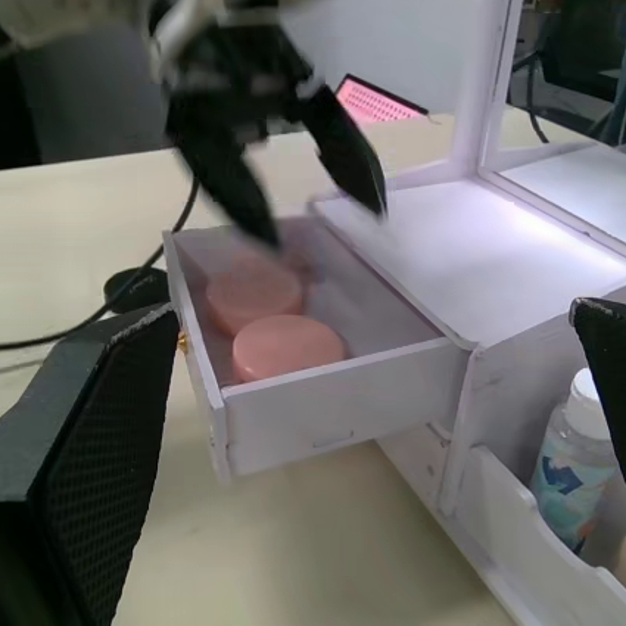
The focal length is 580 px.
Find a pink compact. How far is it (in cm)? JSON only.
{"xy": [274, 346], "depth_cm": 27.2}
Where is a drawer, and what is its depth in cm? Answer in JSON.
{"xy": [399, 382], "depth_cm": 23.5}
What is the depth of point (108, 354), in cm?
7.3
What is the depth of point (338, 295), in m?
0.321
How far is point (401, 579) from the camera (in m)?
0.262
